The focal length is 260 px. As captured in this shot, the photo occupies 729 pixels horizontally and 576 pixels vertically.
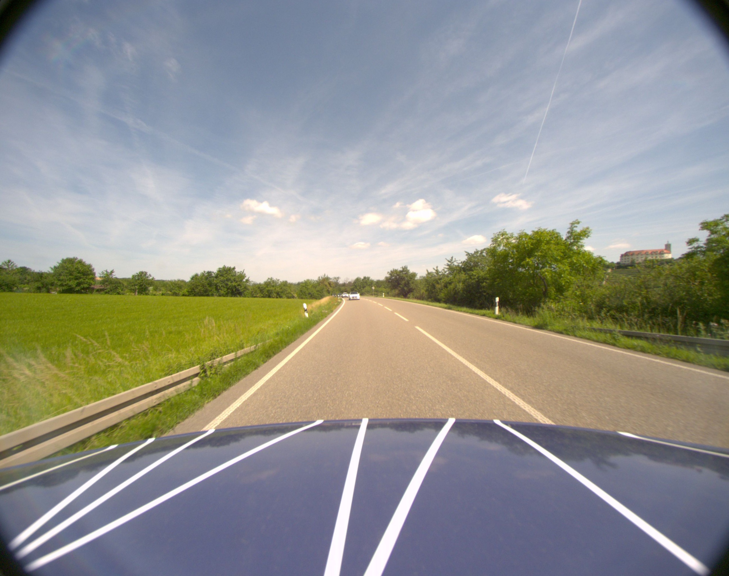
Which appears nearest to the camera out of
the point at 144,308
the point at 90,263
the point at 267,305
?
the point at 144,308

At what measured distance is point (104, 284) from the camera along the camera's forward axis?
5812 cm

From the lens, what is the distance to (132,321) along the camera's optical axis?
1931cm

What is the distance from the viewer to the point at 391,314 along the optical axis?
1597 centimetres

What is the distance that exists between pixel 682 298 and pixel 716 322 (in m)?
1.99

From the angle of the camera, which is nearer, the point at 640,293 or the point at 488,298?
the point at 640,293

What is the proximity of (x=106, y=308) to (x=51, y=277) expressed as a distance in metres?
46.8

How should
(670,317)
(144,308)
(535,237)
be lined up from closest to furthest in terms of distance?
(670,317), (535,237), (144,308)

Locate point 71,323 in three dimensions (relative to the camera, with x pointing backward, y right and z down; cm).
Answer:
(-1836, -2112, 232)

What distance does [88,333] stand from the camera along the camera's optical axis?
48.5ft

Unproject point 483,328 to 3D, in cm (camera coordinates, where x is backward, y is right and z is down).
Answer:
(-990, 454, 146)

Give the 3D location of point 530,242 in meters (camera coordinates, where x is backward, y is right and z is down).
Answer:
(-13.87, 8.94, -2.65)

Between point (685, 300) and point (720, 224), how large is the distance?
20.4m

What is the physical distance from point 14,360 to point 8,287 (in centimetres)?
6741

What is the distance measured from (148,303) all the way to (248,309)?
1433 centimetres

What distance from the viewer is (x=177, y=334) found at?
15.0 m

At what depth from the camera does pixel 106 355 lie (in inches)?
414

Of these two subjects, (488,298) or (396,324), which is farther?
(488,298)

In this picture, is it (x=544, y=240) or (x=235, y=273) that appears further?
(x=235, y=273)

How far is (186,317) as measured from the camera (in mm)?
21890

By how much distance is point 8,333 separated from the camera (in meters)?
14.6

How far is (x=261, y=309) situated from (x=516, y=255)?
1087 inches

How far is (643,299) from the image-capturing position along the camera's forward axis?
30.5ft
